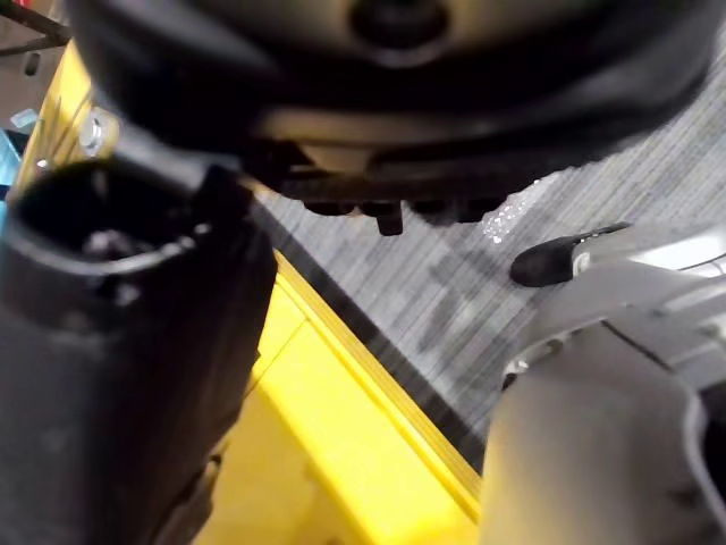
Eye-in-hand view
The grey carpet floor at (x=454, y=285) and point (x=403, y=488): which one is nearer to the camera?
Point (x=403, y=488).
Quick check: how far is point (x=403, y=488) from the grey carpet floor at (x=454, y=285), in cm? A rough figure will do.
Roughly 35 cm.
Of point (x=648, y=390) and point (x=542, y=243), which one is farther from the camera?
Point (x=542, y=243).
